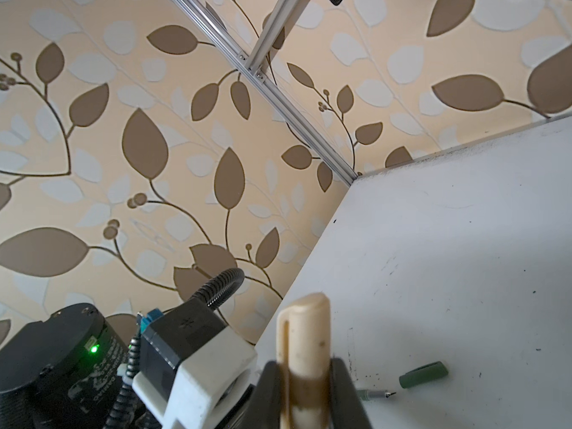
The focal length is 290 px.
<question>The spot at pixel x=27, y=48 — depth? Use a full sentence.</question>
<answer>The z-distance from the camera to the spot at pixel x=27, y=48 is 62.2 centimeters.</answer>
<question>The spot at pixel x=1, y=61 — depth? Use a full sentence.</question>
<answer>The z-distance from the camera to the spot at pixel x=1, y=61 is 60.4 centimeters.</answer>
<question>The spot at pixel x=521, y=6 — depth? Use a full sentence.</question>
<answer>The z-distance from the camera to the spot at pixel x=521, y=6 is 35.9 centimeters.</answer>
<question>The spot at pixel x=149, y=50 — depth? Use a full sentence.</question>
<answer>The z-distance from the camera to the spot at pixel x=149, y=50 is 71.5 centimeters.</answer>
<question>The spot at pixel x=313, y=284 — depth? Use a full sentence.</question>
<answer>The z-distance from the camera to the spot at pixel x=313, y=284 is 65.3 centimeters.</answer>
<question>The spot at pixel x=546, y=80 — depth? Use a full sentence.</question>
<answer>The z-distance from the camera to the spot at pixel x=546, y=80 is 40.1 centimeters.</answer>
